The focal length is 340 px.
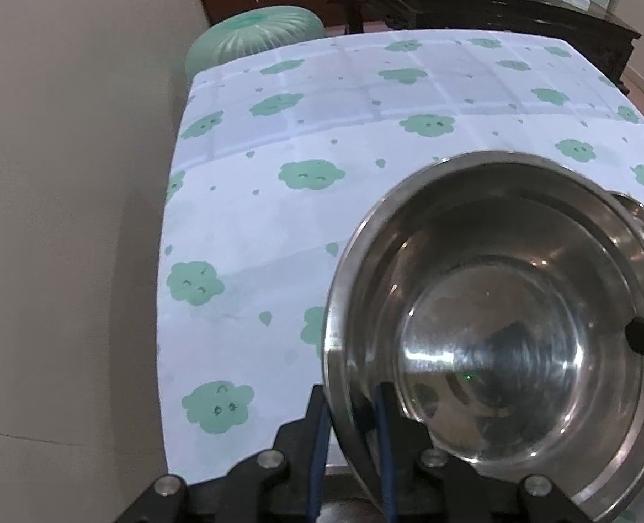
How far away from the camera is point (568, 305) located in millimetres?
155

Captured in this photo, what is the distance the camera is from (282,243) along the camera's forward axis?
320mm

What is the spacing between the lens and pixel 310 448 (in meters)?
0.081

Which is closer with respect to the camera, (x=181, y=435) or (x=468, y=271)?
(x=468, y=271)

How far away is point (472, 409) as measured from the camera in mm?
148

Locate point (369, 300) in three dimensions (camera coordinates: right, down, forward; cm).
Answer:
(1.9, 1.5, 13.2)

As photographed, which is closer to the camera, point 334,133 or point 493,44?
point 334,133

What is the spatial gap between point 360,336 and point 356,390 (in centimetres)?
2.2

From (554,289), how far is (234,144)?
0.382 metres

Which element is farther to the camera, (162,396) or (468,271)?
(162,396)

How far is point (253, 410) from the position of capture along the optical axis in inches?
9.84

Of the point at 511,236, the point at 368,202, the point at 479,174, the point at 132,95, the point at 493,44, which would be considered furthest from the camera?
the point at 132,95

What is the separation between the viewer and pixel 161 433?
22.73 inches

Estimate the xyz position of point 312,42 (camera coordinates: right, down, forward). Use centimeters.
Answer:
(-2.7, -40.9, 53.1)

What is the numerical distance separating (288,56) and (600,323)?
0.581 metres

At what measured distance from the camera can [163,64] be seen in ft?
3.521

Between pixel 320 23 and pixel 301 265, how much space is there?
1.216 meters

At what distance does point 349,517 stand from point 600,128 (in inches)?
23.09

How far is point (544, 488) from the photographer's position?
0.053 metres

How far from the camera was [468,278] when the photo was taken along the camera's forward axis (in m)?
0.168

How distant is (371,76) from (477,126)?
0.174m

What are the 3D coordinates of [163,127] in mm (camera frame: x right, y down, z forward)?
(-552, -478, 1015)

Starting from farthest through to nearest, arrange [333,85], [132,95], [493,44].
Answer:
[132,95], [493,44], [333,85]
